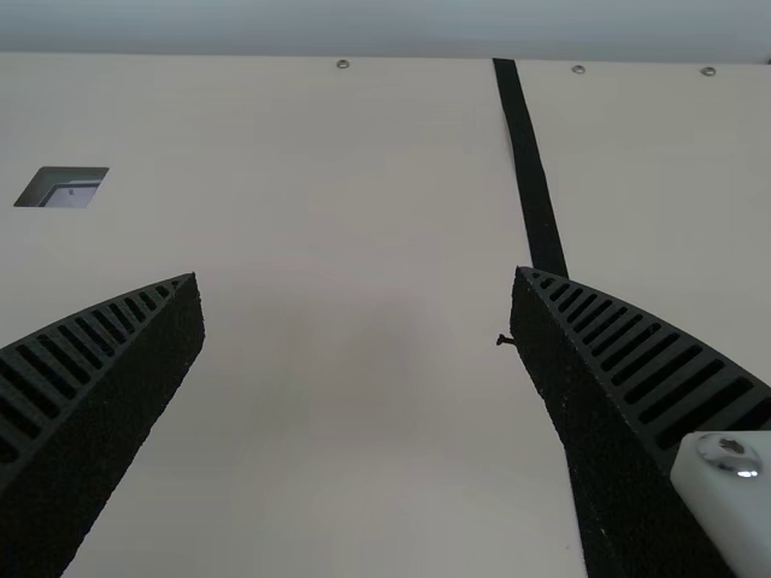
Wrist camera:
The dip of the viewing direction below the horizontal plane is 53 deg.
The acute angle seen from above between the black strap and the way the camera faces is 3 deg.
